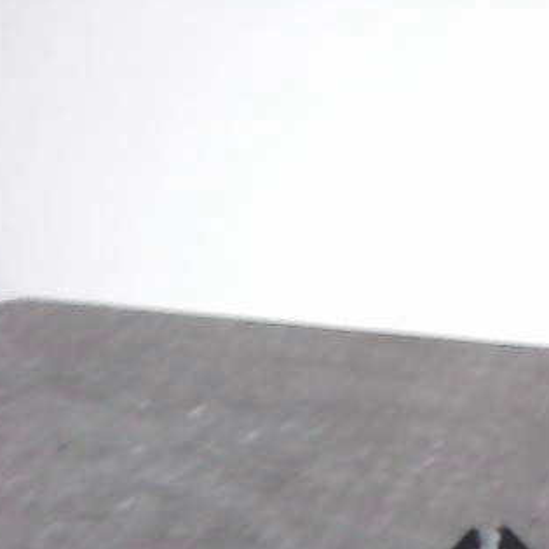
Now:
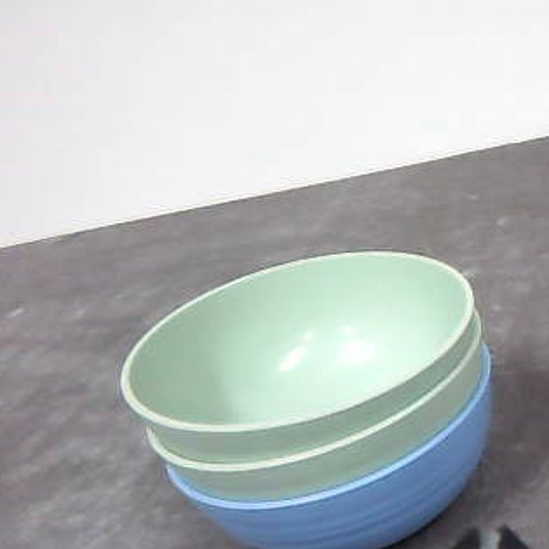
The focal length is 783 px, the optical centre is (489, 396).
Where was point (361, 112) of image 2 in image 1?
[518, 297]
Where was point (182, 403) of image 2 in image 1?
out of view
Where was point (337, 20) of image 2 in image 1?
[519, 225]
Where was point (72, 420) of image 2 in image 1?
out of view
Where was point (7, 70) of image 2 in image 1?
[231, 188]
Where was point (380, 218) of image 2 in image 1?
[515, 412]
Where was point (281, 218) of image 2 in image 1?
[428, 376]
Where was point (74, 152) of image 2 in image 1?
[266, 262]
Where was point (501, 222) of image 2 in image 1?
out of view
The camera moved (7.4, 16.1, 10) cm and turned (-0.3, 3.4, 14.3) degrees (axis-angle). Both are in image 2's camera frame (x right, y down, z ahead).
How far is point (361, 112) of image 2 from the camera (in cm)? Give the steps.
Match in image 1: (518, 297)
Lens distortion: small
Corrected for the turn = (518, 297) rotated by (0.3, -3.4, -14.3) degrees = (446, 294)
Parallax in y = 294 - 112 = 182 px
Pixels from centre = 294 - 396 = -102 px
Depth = (focal length * move down - pixels from centre * move ahead) / parallax = (783 * 16.1 - (-102) * 10) / 182 = (12606.3 - (-1020)) / 182 = 13626.3 / 182 = 74.9 cm
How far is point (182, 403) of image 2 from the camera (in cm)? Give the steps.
Match in image 1: out of view, so can't triangulate
Estimated depth ≈ 32.2 cm
